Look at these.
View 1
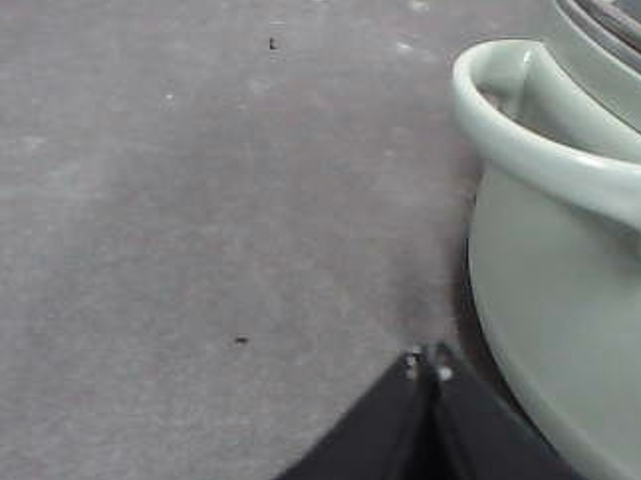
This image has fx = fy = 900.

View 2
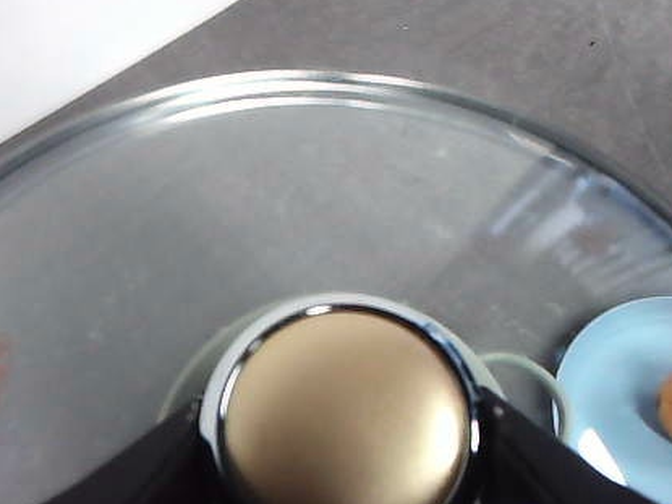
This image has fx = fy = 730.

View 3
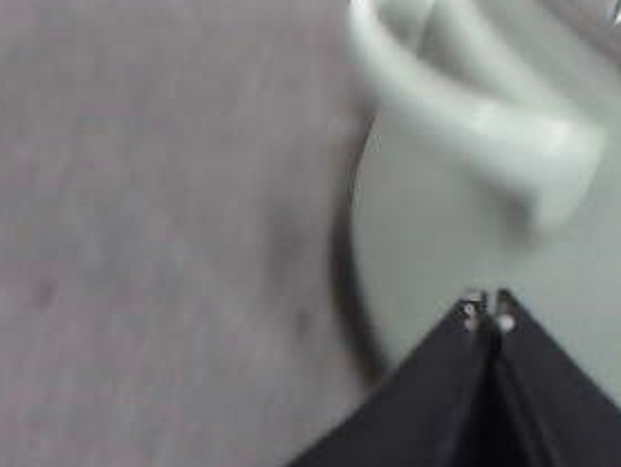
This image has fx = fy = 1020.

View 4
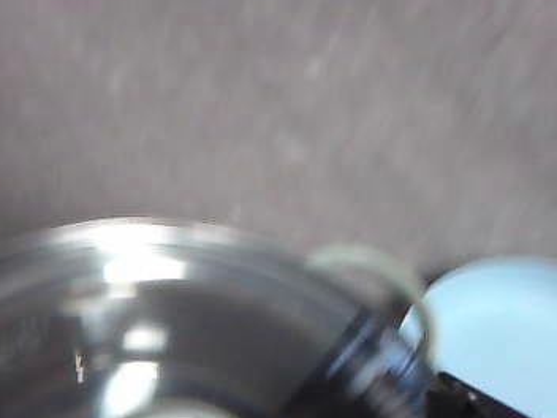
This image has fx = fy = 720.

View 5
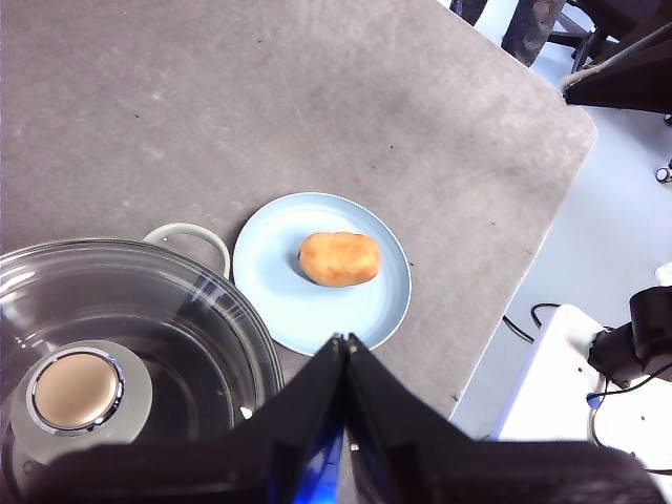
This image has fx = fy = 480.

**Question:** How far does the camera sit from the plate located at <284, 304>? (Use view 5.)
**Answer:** 51.3 cm.

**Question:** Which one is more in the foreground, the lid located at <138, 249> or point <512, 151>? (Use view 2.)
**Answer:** Point <512, 151>.

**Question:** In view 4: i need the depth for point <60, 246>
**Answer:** 28.4 cm.

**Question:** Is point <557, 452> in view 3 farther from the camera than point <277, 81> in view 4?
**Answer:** Nope.

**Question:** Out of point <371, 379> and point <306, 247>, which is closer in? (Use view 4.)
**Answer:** Point <371, 379>.

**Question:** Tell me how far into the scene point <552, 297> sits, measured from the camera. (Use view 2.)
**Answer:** 54.7 cm.

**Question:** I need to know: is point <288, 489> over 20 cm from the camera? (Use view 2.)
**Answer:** Nope.

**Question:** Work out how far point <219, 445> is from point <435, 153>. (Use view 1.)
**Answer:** 19.8 cm.

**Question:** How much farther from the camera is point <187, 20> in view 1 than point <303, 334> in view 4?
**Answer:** 23.0 cm.

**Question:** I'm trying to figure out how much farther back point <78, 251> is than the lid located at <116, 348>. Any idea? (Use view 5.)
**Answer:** 6.1 cm.

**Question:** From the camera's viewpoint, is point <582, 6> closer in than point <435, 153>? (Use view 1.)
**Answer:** Yep.

